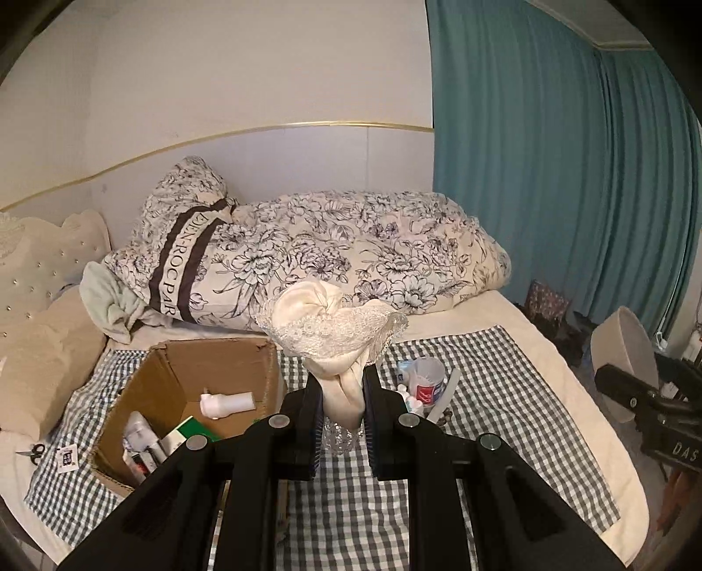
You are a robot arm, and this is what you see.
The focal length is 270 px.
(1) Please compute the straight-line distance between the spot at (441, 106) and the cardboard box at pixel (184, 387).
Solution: About 1517 mm.
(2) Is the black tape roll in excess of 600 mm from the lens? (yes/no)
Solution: I can't spot any black tape roll.
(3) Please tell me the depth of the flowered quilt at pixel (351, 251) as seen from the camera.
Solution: About 723 mm.
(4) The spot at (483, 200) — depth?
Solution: About 1299 mm.
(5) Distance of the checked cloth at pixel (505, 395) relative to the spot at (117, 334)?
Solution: About 989 mm.
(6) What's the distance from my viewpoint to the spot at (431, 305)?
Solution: About 697 mm.
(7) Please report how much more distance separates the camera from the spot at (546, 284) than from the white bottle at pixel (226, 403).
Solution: About 1197 mm.
